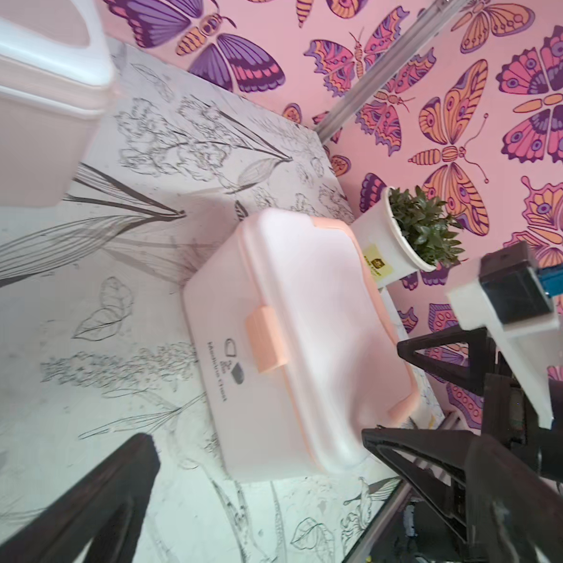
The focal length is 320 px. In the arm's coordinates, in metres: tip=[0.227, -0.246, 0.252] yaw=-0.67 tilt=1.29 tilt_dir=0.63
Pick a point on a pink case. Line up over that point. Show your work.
Pink case: at (308, 377)
Where the gripper would land: (81, 518)
Offset right in the picture: about 0.081 m
Offset up in the picture: about 0.076 m
Picture right, in the arm's axes = (cos(yaw), sin(yaw)) = (cos(-0.67), sin(-0.67)) = (0.784, -0.621)
Picture up, in the arm's axes = (-sin(yaw), cos(yaw)) = (0.621, 0.784)
Move = offset right * picture right + offset up * picture up = 0.081 * (0.784, -0.621) + 0.076 * (0.621, 0.784) = (0.111, 0.009) m
Goal = tip + move = (0.227, -0.246) + (0.111, 0.009) = (0.338, -0.237) m
Distance to move = sqrt(0.111^2 + 0.009^2) = 0.111 m
Already lined up (within 0.02 m)? 0.111 >= 0.02, so no
